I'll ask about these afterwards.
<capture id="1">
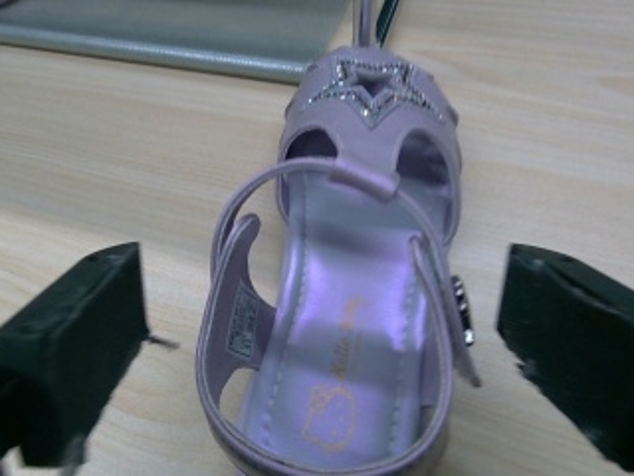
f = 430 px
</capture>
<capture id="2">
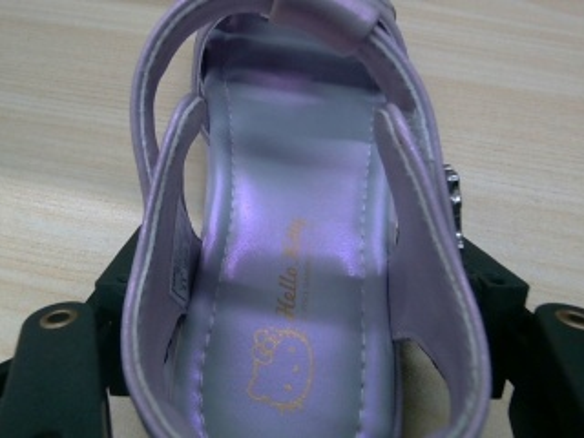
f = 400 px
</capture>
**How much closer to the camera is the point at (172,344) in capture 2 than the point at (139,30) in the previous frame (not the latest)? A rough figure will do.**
17 cm.

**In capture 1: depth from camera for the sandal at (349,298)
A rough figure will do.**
About 15 cm.

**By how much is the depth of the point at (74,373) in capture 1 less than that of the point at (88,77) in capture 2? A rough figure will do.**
9 cm.

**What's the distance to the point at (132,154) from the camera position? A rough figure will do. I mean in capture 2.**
About 14 cm.

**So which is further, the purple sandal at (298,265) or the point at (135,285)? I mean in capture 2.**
The purple sandal at (298,265).

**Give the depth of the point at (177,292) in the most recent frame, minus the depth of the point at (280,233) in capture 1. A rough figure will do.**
-10 cm.

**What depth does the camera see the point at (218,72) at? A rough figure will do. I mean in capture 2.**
About 12 cm.

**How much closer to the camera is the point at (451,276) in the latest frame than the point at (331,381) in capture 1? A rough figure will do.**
7 cm.

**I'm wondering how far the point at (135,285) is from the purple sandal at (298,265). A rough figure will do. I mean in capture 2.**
About 4 cm.

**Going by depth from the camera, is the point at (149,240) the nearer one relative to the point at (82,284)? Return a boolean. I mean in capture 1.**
False

